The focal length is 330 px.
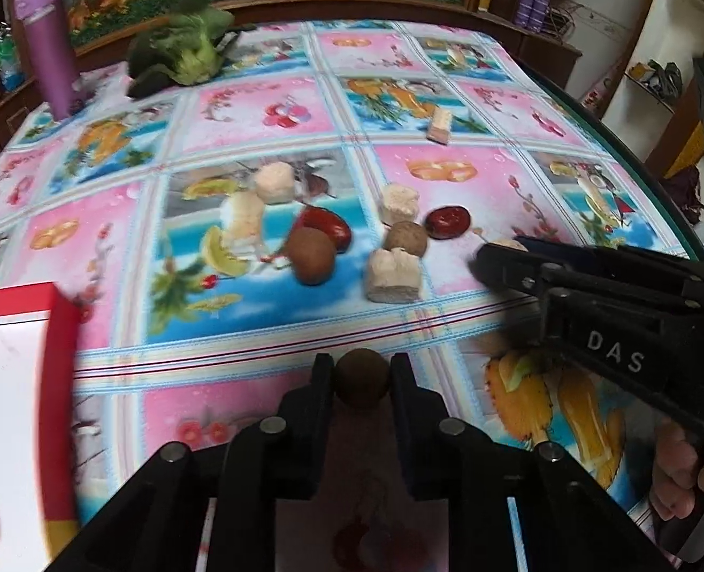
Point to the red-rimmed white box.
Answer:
(61, 411)

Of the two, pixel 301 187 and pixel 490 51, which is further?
pixel 490 51

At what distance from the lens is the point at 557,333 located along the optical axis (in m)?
0.09

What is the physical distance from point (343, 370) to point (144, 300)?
10.8 centimetres

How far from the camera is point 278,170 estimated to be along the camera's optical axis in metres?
0.18

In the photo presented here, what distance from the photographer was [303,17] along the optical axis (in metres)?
0.84

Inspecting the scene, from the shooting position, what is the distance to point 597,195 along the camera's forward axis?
227mm

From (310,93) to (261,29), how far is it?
24.7 centimetres

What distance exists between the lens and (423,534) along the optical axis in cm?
9.7

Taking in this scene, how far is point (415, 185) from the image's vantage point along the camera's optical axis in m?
0.20

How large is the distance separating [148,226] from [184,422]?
118 mm

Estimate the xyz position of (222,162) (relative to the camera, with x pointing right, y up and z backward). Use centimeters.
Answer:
(-8.9, 8.4, -20.1)

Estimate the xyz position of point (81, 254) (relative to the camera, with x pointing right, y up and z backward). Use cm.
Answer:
(-16.9, 1.9, -15.4)

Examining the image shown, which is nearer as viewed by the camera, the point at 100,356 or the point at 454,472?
the point at 454,472

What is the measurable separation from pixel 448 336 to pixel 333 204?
0.10 meters

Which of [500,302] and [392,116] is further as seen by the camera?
[392,116]

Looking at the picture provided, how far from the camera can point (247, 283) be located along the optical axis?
0.15 m

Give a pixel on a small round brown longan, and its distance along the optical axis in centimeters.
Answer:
[363, 378], 11.3 centimeters

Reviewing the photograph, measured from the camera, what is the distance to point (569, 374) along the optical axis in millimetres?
136
